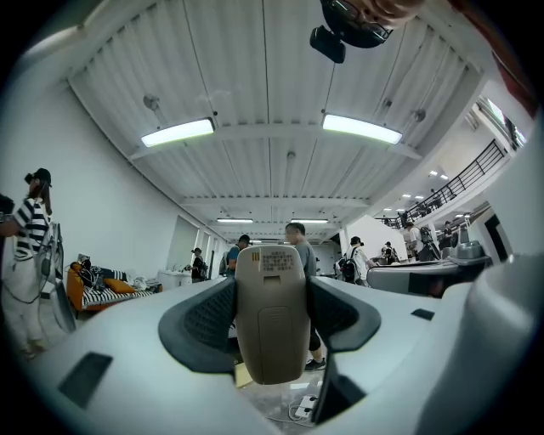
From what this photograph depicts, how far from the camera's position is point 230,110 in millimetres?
1507

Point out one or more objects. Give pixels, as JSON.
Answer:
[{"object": "remote control", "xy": [270, 308]}]

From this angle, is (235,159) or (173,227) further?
(173,227)

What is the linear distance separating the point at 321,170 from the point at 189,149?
8.996ft

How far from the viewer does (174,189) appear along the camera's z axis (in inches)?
127.97

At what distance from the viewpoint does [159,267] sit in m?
2.968

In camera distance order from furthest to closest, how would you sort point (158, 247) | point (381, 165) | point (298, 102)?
point (158, 247)
point (381, 165)
point (298, 102)

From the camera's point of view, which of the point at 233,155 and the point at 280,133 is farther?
the point at 233,155

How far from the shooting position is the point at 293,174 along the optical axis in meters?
2.826

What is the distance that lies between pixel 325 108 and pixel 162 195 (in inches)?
169.26

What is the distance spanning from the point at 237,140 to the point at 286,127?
2.829ft

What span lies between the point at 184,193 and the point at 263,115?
10.565 feet

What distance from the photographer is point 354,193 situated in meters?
3.387

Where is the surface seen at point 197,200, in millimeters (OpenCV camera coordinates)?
(-2278, -463, 3697)

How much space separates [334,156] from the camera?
228.5 centimetres

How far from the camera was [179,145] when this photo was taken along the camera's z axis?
5.870 ft

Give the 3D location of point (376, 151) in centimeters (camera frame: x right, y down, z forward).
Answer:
(210.9, -128.8, 200.3)

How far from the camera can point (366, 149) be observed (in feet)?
6.602
